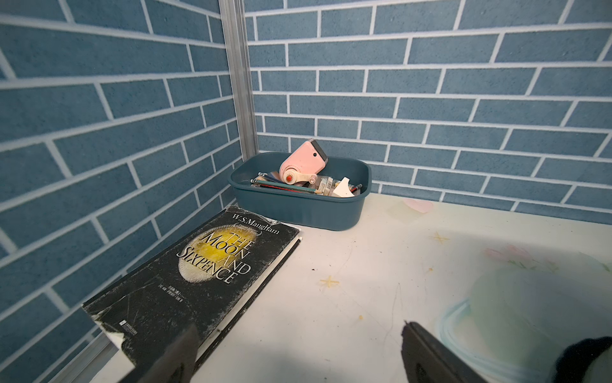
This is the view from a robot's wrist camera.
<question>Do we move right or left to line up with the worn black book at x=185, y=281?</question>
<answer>left</answer>
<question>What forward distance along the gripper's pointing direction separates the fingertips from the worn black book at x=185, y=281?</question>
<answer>approximately 12.3 cm</answer>
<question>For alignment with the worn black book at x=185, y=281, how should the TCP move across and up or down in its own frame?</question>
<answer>left 13.2 cm / down 9.8 cm</answer>
